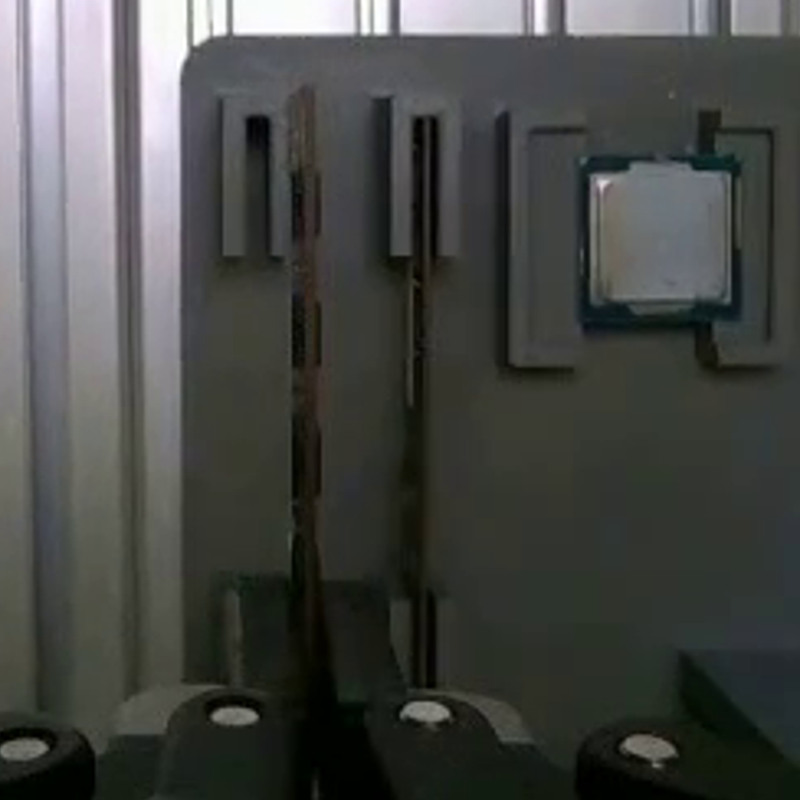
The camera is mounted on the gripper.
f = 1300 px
1. If this photo were mirrored left to right, would the part of the grey parts tray near x=647, y=500 end up on the left half?
yes
2. Of two statements, 'the square silver processor chip near x=660, y=218 is left of the centre' and 'the square silver processor chip near x=660, y=218 is right of the centre', which is true, the second or the first?
the second
